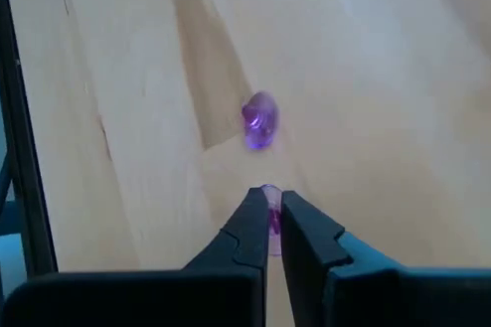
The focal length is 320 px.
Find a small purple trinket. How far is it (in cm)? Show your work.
Position in the image: (259, 112)
Edges: (259, 91), (259, 149)
Span in pixels = 149 - 91 = 58 px
Real span ≈ 2.6 cm
Distance = focal length · real span / span in pixels = 320 · 2.6 / 58 = 14.3 cm
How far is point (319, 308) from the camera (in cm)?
6.4
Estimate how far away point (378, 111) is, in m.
0.12
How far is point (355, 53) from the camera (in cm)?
13.1
